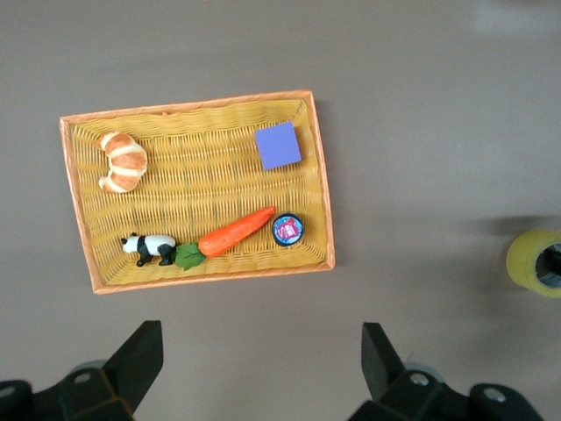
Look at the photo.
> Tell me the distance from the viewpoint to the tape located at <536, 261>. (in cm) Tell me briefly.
Around 60.6 cm.
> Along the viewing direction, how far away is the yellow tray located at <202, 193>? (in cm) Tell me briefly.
Estimated at 58.6 cm.
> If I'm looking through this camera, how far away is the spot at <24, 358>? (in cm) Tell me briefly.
Maybe 61.0 cm.
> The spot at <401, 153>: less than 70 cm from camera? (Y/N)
Y
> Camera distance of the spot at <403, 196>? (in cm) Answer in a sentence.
I'd say 59.4 cm.
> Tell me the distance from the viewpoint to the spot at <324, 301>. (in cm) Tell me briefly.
60.9 cm or so.
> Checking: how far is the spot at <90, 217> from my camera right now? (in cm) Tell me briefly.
Approximately 54.7 cm.
